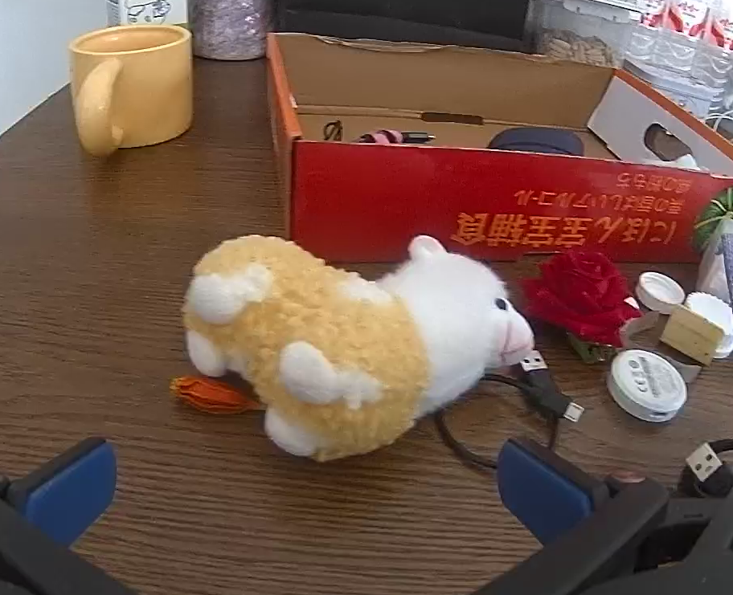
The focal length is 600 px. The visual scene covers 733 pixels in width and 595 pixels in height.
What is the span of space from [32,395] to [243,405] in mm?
92

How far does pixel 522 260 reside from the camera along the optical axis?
339 millimetres

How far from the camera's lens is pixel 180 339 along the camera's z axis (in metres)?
0.261

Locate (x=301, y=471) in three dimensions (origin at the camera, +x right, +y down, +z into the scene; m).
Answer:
(-0.023, 0.064, 0.213)

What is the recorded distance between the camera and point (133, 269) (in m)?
0.298

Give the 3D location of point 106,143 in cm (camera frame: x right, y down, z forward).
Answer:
(-17.3, -10.5, 36.7)

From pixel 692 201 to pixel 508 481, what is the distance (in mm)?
286

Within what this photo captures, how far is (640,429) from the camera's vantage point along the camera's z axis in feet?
0.809

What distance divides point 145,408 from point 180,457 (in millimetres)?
29

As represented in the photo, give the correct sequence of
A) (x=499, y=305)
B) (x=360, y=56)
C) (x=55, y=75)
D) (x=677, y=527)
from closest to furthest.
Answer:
(x=677, y=527) < (x=499, y=305) < (x=360, y=56) < (x=55, y=75)

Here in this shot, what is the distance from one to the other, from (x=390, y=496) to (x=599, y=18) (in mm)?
566

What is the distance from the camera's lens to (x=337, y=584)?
0.587ft

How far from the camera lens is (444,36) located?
590 mm

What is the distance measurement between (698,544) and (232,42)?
0.647 m

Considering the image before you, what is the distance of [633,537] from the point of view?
77mm

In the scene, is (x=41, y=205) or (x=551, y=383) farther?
(x=41, y=205)

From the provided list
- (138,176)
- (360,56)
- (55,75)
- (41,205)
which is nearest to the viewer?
(41,205)

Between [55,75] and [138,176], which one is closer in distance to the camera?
[138,176]

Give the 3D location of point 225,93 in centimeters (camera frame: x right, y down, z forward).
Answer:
(-12.9, -19.1, 52.6)

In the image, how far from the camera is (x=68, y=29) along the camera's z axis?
68.5 centimetres

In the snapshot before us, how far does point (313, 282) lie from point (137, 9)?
0.465m

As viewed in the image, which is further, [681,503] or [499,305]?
[499,305]

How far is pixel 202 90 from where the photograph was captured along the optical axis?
1.742ft
